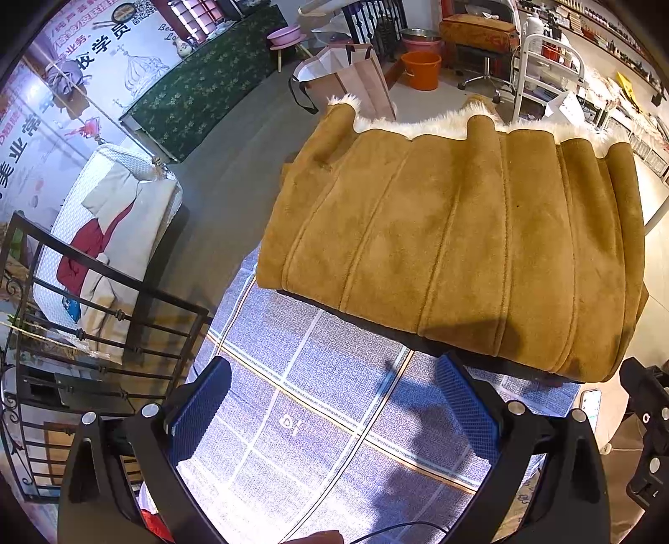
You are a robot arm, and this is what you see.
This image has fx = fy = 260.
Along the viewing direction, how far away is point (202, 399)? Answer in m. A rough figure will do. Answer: The camera is 0.08 m from point (202, 399).
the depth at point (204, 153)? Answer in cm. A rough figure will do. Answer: Looks like 176 cm.
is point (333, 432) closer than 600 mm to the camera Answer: yep
